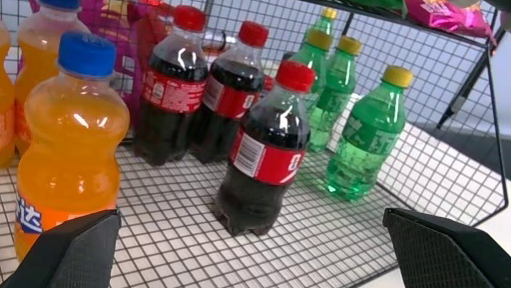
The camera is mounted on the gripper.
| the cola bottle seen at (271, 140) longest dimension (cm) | 15 |
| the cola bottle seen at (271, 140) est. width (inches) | 2 |
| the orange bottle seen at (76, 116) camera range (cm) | 21 |
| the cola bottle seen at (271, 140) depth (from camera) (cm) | 31 |
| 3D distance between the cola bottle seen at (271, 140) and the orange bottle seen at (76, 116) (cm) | 15 |
